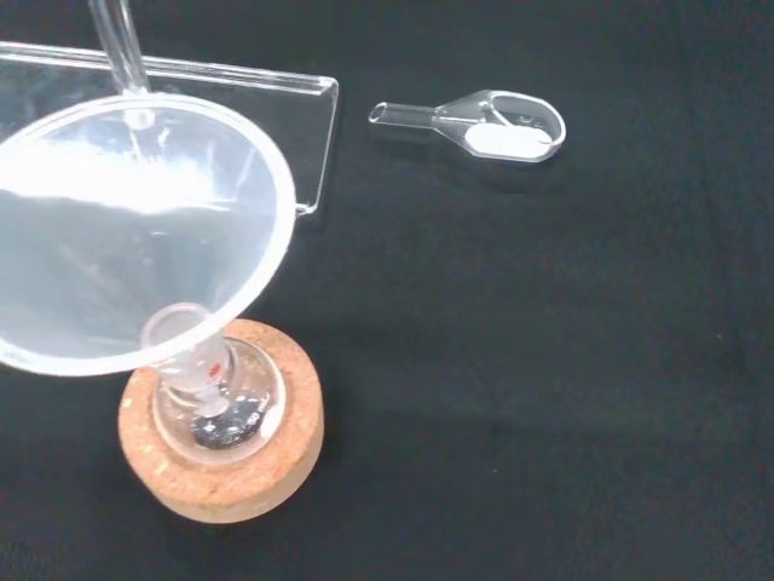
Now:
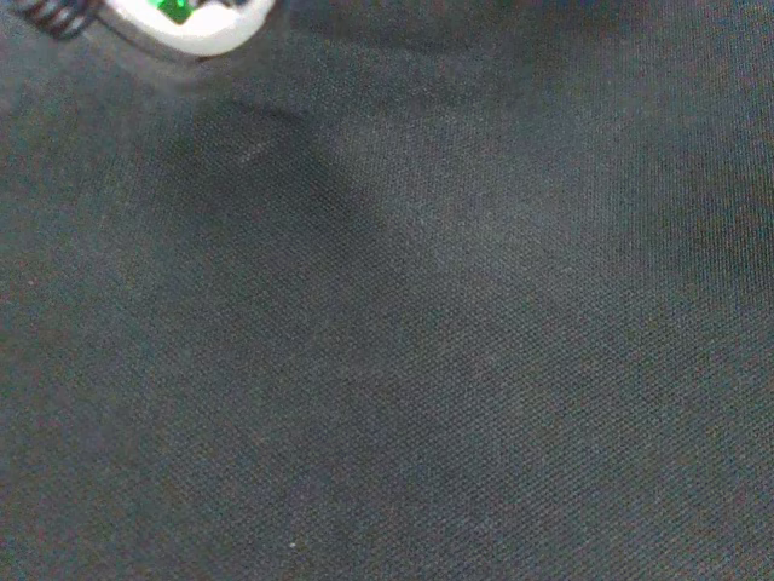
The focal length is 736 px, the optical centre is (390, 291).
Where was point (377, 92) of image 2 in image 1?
[536, 203]
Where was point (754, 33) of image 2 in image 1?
[675, 172]
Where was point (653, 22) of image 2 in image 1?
[635, 171]
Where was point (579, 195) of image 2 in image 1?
[614, 233]
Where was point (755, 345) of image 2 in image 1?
[682, 279]
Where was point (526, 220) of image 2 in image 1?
[596, 242]
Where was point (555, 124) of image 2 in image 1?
[602, 209]
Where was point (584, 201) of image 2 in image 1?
[616, 235]
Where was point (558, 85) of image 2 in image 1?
[602, 196]
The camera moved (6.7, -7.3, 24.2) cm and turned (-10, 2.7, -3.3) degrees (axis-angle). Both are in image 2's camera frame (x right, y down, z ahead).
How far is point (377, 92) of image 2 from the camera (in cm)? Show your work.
In image 1: (536, 203)
Lens distortion: small
Corrected for the turn = (536, 203) rotated by (10, -2.7, 3.3) degrees = (513, 78)
Parallax in x = 513 - 377 = 136 px
Pixels from centre = 513 - 390 = 123 px
Depth = (focal length * move right - pixels from centre * move ahead) / parallax = (736 * 6.7 - 123 * 24.2) / 136 = (4931.2 - 2976.6) / 136 = 1954.6 / 136 = 14.4 cm
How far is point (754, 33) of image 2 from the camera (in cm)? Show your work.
In image 1: (675, 172)
Lens distortion: small
Corrected for the turn = (675, 172) rotated by (10, -2.7, 3.3) degrees = (657, 55)
Parallax in x = 657 - 754 = -97 px
Pixels from centre = 657 - 390 = 267 px
Depth = (focal length * move right - pixels from centre * move ahead) / parallax = (736 * 6.7 - 267 * 24.2) / (-97) = (4931.2 - 6461.4) / (-97) = -1530.2 / (-97) = 15.8 cm
